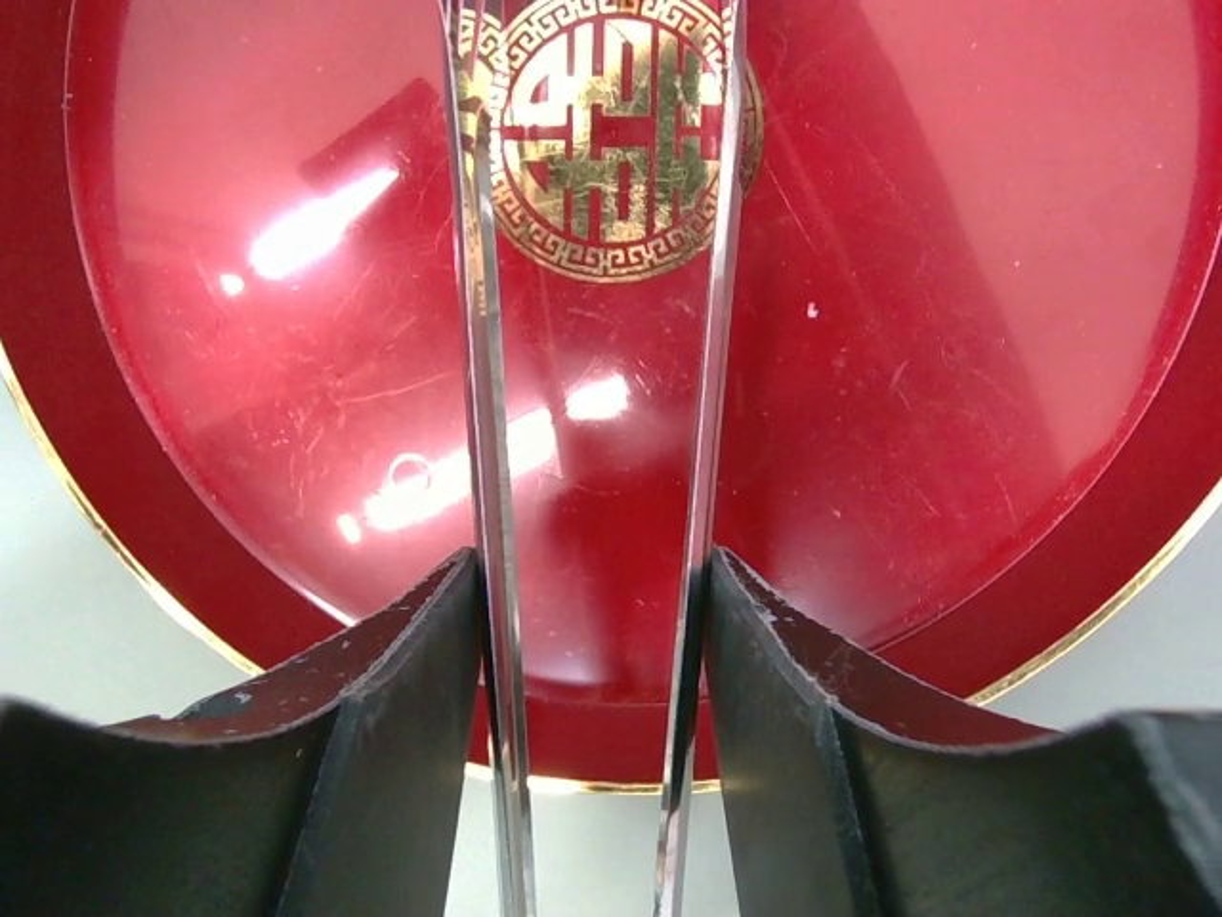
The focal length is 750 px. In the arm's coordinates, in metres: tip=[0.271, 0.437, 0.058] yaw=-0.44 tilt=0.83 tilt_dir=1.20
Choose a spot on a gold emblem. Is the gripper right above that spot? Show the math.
Gold emblem: at (600, 90)
Spot straight below the gripper: (604, 539)
Error right in the picture ≈ -0.002 m
Error up in the picture ≈ 0.107 m
Picture right, in the arm's axes = (cos(yaw), sin(yaw)) = (cos(-0.44), sin(-0.44)) = (0.905, -0.426)
Picture up, in the arm's axes = (-sin(yaw), cos(yaw)) = (0.426, 0.905)
Move = error right × picture right + error up × picture up = -0.002 × (0.905, -0.426) + 0.107 × (0.426, 0.905) = (0.044, 0.098) m
Goal = tip + move = (0.271, 0.437) + (0.044, 0.098) = (0.315, 0.535) m
Distance to move = √(0.044² + 0.098²) = 0.107 m
Lined up (within 0.02 m)? 0.107 ≥ 0.02, so no
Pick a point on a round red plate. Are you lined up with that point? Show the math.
Round red plate: at (974, 415)
Spot straight below the gripper: (604, 539)
Error right in the picture ≈ 0.088 m
Error up in the picture ≈ 0.032 m
Picture right, in the arm's axes = (cos(yaw), sin(yaw)) = (cos(-0.44), sin(-0.44)) = (0.905, -0.426)
Picture up, in the arm's axes = (-sin(yaw), cos(yaw)) = (0.426, 0.905)
Move = error right × picture right + error up × picture up = 0.088 × (0.905, -0.426) + 0.032 × (0.426, 0.905) = (0.093, -0.009) m
Goal = tip + move = (0.271, 0.437) + (0.093, -0.009) = (0.364, 0.428) m
Distance to move = √(0.093² + (-0.009)²) = 0.093 m
Lined up (within 0.02 m)? 0.093 ≥ 0.02, so no
